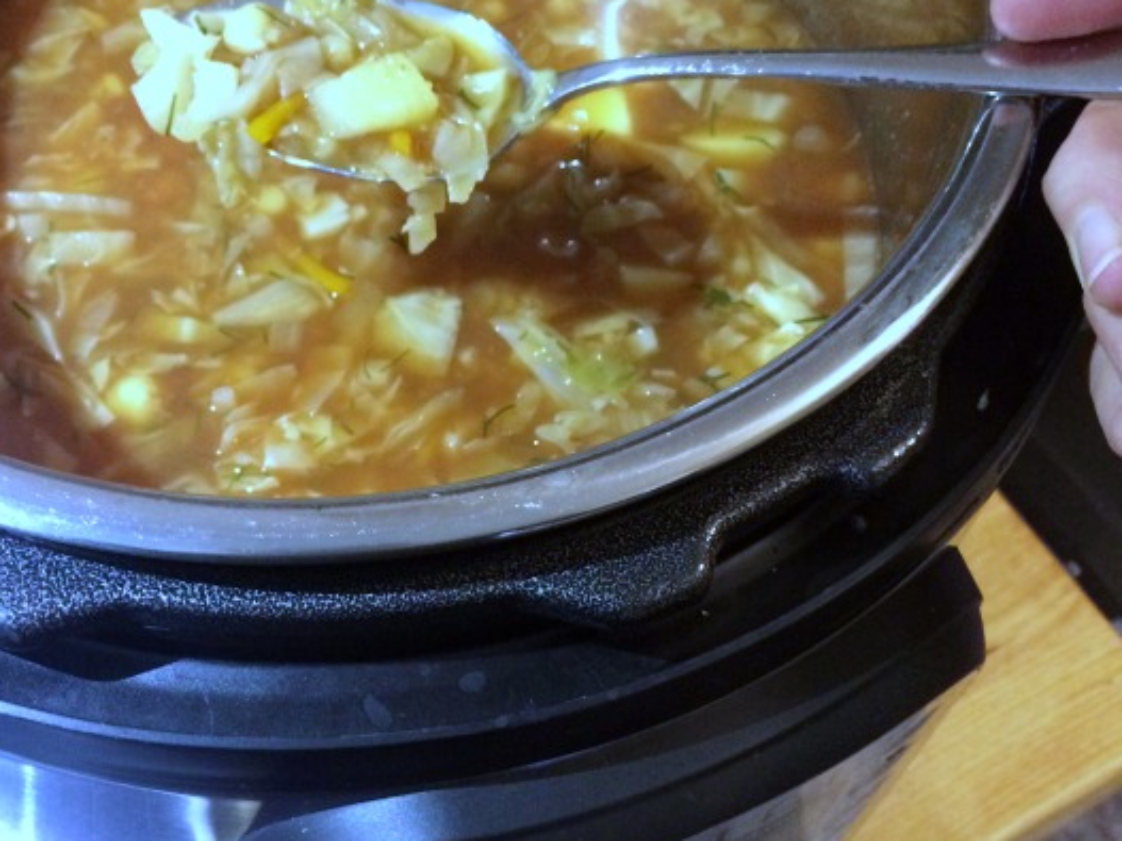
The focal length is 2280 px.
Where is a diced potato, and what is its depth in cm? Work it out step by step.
Pixel: (373, 99)
Endpoints: (311, 107), (433, 88)
Span in the image = √((433 − 311)² + (107 − 88)²) = 123 px
Actual span ≈ 2.1 cm
Depth = focal length × actual span / span in the image = 2280 × 2.1 / 123 = 38.9 cm
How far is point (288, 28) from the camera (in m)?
0.401
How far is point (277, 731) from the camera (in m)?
0.288
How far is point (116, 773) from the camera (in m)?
0.294
